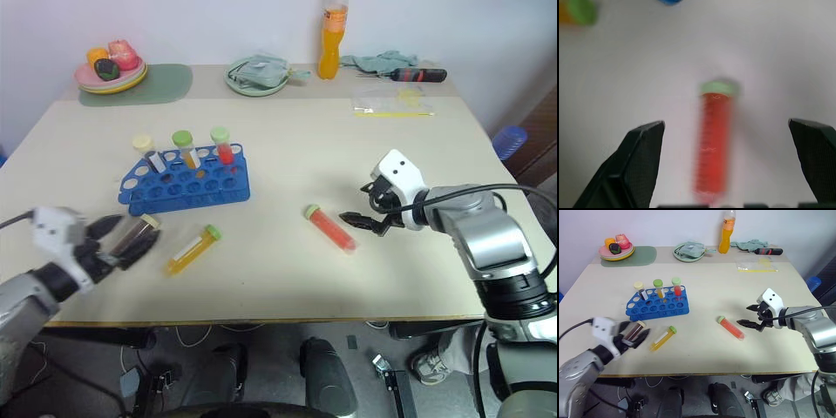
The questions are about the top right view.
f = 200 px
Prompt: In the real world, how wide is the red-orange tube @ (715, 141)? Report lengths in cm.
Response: 2.7

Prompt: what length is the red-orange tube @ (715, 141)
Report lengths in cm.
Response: 10.9

